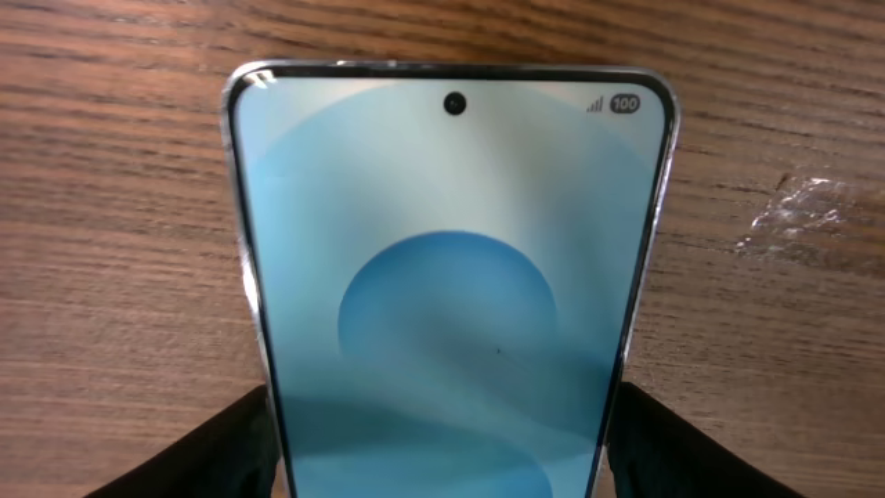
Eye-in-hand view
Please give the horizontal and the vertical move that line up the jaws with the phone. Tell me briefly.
Move the gripper 0.2 centimetres to the right and 5.1 centimetres up.
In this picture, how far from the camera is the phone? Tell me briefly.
Roughly 6.9 centimetres.
